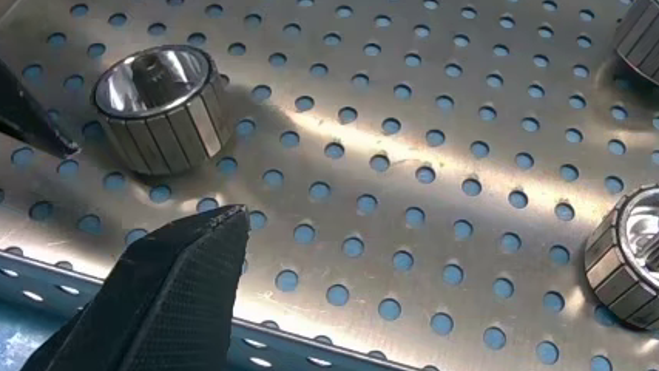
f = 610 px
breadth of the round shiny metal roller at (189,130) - 3.7cm
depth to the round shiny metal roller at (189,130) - 18.4cm
